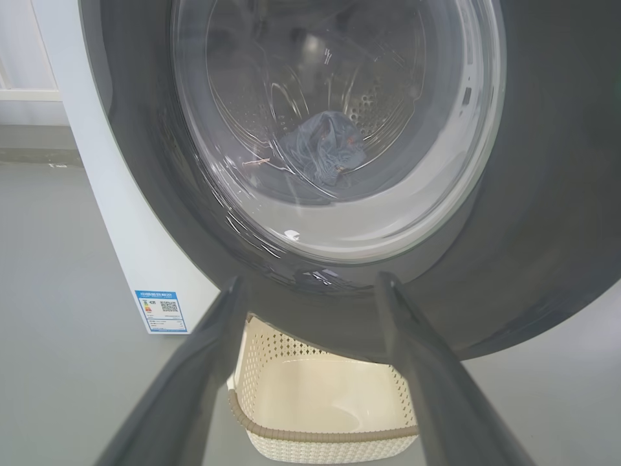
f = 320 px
> Tell me how far into the scene the spot at column 577, row 351 sits, measured from the camera.
A) 24.9 inches
B) 46.8 inches
A) 24.9 inches
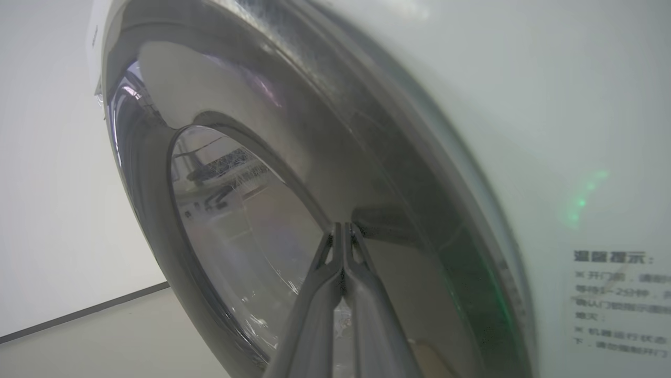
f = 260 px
> Tell me how far into the scene the spot at column 609, row 22 sits, measured from the camera.
A) 2.5 inches
B) 5.1 inches
A) 2.5 inches
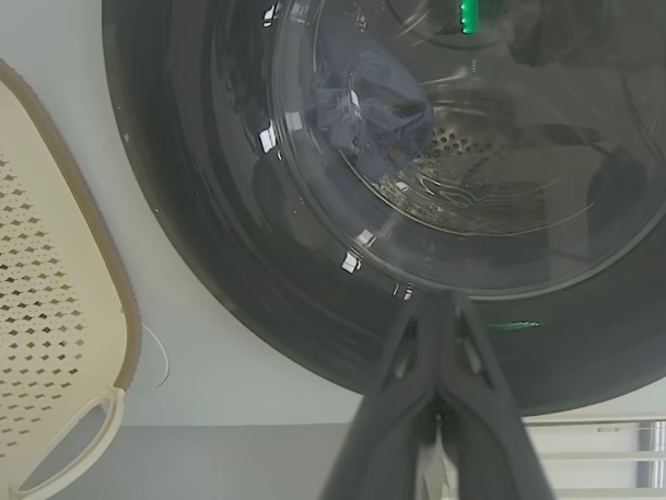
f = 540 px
> Tell me how far into the scene the spot at column 7, row 390 sits, measured from the camera.
A) 72.1 inches
B) 37.8 inches
C) 10.4 inches
D) 19.8 inches
D) 19.8 inches
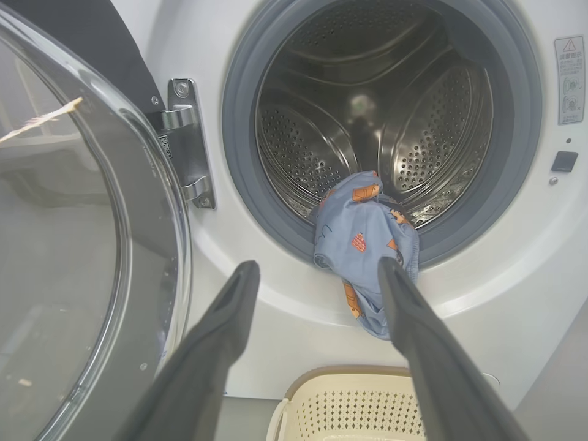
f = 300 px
> Tell me how far into the scene the spot at column 324, row 81 sits, measured from the camera.
A) 23.8 inches
B) 92.6 inches
C) 46.9 inches
D) 12.0 inches
A) 23.8 inches
